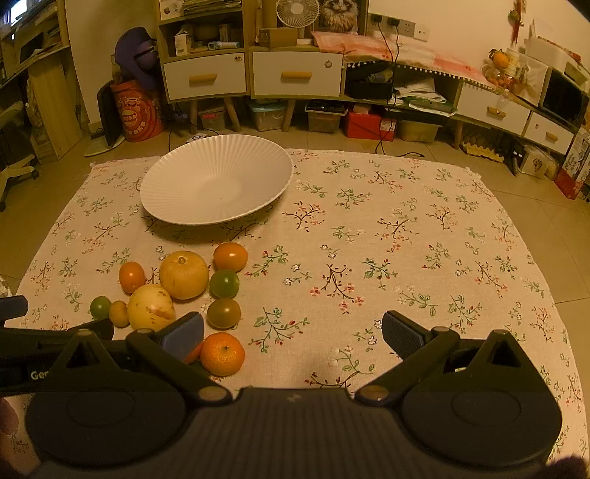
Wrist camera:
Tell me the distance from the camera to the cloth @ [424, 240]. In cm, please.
About 32.2 cm.
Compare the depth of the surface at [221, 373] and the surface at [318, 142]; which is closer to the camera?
The surface at [221, 373].
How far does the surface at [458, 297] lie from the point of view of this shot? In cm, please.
About 26.5 cm.
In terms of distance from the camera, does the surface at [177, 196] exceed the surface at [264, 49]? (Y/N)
N.
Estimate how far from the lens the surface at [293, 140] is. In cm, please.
About 114.1 cm.
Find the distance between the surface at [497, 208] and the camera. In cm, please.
About 37.7 cm.
